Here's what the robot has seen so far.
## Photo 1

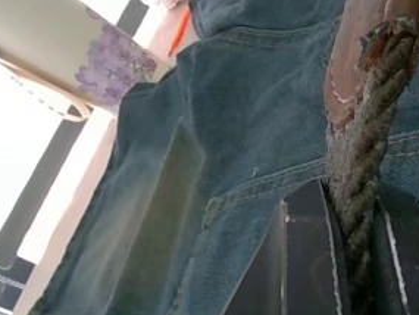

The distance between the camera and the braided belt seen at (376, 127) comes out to 76 millimetres.
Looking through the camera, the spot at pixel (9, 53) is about 471 millimetres away.
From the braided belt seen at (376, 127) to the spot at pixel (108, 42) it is 432 millimetres.
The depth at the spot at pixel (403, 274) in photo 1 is 64 millimetres.
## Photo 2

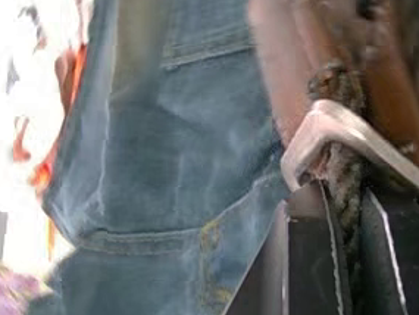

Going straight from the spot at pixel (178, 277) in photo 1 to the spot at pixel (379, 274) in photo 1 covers 223 millimetres.
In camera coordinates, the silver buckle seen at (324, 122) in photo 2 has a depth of 89 millimetres.
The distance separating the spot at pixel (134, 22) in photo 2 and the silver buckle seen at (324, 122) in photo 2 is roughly 254 millimetres.
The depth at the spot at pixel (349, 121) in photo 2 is 87 millimetres.
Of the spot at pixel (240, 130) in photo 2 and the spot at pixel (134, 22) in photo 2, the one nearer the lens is the spot at pixel (240, 130) in photo 2.
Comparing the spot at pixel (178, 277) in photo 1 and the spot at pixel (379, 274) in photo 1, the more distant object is the spot at pixel (178, 277) in photo 1.
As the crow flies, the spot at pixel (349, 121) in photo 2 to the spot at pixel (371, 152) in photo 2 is 6 millimetres.
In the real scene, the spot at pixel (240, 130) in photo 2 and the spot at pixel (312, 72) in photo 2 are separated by 119 millimetres, point to point.
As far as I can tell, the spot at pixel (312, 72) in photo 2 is 98 millimetres from the camera.
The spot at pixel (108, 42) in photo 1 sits 487 millimetres from the camera.
